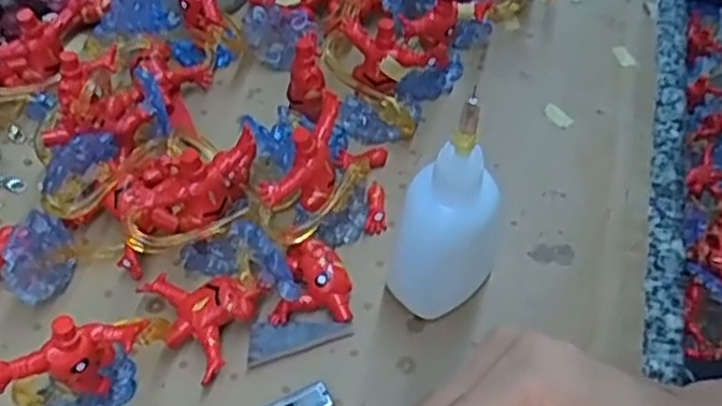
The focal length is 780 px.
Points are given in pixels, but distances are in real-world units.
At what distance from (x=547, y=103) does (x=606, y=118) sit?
0.028 m

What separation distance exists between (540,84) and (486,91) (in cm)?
2.7

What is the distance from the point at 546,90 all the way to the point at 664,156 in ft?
0.203

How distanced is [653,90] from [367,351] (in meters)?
0.199

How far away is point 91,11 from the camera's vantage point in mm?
392

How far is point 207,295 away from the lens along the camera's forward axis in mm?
284

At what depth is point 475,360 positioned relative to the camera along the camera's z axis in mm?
225

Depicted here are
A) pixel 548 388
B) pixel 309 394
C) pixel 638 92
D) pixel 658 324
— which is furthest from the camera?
pixel 638 92

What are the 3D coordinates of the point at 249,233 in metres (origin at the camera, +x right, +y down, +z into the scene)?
(-0.041, 0.011, 0.289)

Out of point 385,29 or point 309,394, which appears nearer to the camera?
point 309,394

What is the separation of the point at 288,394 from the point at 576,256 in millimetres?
128

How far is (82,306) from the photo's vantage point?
304 millimetres

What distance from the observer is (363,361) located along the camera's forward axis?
0.938ft

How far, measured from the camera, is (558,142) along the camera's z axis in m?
0.349

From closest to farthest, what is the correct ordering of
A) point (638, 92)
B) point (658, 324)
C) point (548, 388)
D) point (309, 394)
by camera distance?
point (548, 388) → point (309, 394) → point (658, 324) → point (638, 92)

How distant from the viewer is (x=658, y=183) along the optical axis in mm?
348

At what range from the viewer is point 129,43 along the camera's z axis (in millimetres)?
363

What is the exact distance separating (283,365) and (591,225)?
139mm

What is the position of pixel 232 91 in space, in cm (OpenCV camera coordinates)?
(-6.2, -5.3, 37.5)

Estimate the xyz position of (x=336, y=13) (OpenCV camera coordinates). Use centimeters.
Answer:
(-1.2, -9.4, 38.6)

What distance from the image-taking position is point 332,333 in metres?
0.291

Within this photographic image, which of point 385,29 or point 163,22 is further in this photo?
point 163,22

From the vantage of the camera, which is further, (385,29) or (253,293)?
(385,29)
